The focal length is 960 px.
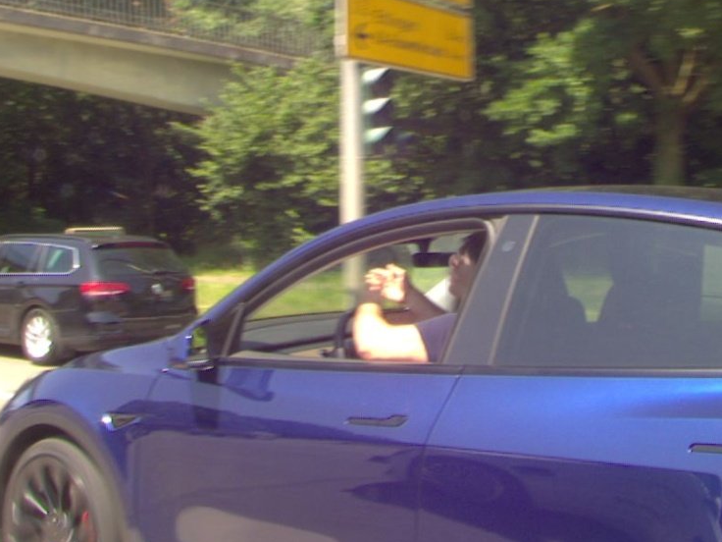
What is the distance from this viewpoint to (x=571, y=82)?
17520 millimetres

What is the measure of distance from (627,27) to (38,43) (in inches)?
518

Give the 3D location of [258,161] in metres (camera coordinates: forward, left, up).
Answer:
(23.43, 2.49, 2.57)

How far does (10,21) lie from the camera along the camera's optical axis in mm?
20863

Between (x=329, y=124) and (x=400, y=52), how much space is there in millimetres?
8706

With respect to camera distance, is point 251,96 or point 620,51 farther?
point 251,96

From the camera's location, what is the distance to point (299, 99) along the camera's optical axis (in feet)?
74.0

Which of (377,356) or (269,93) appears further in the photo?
(269,93)

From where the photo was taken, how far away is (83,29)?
2169 cm

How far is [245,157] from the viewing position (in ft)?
74.1

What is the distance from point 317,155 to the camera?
880 inches

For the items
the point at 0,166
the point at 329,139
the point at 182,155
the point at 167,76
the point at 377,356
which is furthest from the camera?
the point at 182,155

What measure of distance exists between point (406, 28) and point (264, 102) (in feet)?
30.1

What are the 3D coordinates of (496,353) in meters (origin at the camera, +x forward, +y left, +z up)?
(2.79, -0.39, -0.23)

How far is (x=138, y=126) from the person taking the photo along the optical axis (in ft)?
123

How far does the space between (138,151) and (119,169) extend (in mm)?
1258

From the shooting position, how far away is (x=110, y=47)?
2301 cm

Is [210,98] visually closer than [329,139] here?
No

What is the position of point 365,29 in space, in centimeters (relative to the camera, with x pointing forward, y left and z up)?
(1291, -6, 313)

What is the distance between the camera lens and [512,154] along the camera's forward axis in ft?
72.8

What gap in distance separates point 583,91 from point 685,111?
2717mm

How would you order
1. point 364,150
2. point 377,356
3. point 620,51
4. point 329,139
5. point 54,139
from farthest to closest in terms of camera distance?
point 54,139 > point 329,139 > point 620,51 > point 364,150 > point 377,356

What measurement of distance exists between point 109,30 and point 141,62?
156 centimetres
